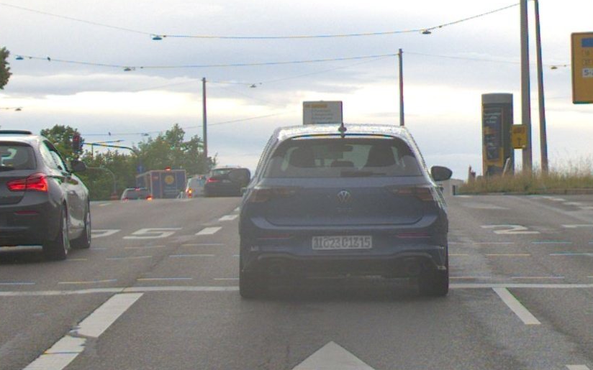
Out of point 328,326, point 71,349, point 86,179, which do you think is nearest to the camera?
point 71,349

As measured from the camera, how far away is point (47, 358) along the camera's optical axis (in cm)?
1597

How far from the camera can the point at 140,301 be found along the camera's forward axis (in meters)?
20.8

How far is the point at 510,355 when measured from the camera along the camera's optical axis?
51.7ft

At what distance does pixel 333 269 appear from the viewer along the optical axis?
1934cm

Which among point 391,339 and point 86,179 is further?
point 86,179

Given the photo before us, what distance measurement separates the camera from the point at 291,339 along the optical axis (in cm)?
1711

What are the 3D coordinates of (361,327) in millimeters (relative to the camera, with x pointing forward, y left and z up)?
(18244, -481, -1046)

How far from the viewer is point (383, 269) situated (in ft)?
63.4

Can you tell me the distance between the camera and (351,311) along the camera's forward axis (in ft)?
64.3

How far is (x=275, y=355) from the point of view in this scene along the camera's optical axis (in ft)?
52.3

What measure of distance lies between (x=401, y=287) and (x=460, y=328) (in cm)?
149

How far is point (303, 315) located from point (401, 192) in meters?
1.24

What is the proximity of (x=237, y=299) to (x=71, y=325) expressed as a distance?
102 inches

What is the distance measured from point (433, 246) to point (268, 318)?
1.44 metres

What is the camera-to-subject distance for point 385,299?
68.2 ft

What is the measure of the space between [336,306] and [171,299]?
165 cm

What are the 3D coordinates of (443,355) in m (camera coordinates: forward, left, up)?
(15.78, -0.94, -1.09)

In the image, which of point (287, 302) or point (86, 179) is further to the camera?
point (86, 179)

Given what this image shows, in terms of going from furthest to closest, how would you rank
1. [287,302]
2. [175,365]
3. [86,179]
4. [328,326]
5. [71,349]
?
[86,179]
[287,302]
[328,326]
[71,349]
[175,365]

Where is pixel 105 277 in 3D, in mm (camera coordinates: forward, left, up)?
(24704, 1905, -920)

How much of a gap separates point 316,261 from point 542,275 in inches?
207
